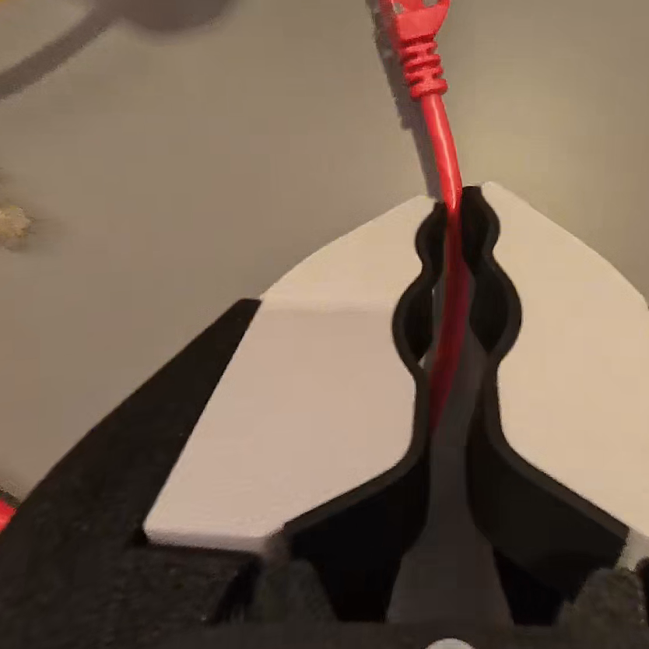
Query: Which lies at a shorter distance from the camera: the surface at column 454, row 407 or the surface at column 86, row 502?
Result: the surface at column 86, row 502
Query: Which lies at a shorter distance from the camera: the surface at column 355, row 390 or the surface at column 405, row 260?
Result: the surface at column 355, row 390
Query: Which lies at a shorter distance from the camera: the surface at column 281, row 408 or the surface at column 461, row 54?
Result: the surface at column 281, row 408
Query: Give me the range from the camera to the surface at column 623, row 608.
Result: 5.7 centimeters
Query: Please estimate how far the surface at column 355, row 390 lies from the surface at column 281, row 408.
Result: 0.9 centimeters
